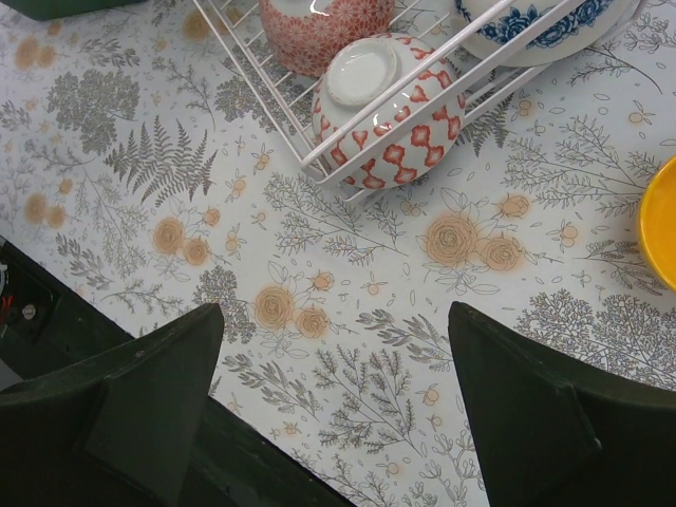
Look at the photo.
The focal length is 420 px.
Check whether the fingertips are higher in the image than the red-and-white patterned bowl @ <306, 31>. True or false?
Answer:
False
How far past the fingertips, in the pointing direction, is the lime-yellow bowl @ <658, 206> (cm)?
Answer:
12.3 centimeters
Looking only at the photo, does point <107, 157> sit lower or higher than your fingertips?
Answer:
Higher
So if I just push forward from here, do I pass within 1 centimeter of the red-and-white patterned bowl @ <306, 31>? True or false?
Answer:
False
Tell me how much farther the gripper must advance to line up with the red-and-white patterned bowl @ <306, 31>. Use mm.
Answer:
251 millimeters
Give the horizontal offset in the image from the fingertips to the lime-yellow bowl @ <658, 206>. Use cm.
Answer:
Right by 21.5 centimeters
